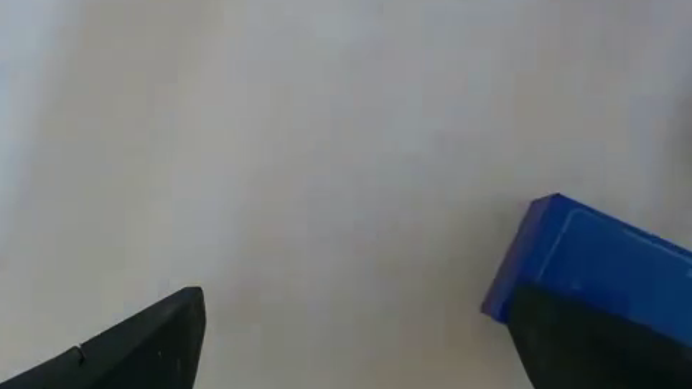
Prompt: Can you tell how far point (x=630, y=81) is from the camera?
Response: 0.125 m

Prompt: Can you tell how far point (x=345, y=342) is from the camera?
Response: 0.128 m

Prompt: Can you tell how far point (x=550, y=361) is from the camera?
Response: 0.091 m

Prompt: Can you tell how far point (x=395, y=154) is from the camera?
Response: 0.128 m

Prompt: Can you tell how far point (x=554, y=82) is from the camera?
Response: 0.126 m

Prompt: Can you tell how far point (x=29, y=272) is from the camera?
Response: 0.135 m

